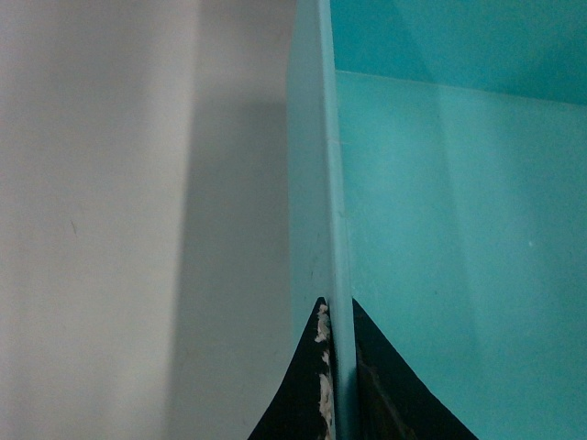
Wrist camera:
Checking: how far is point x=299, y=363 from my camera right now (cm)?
7.2 centimeters
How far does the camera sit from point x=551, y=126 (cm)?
25.0 centimeters
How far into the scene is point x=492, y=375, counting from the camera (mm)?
190 millimeters
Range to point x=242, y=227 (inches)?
8.8 inches
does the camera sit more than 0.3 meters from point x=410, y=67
No
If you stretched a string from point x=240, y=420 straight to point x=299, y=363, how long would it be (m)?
0.144 meters
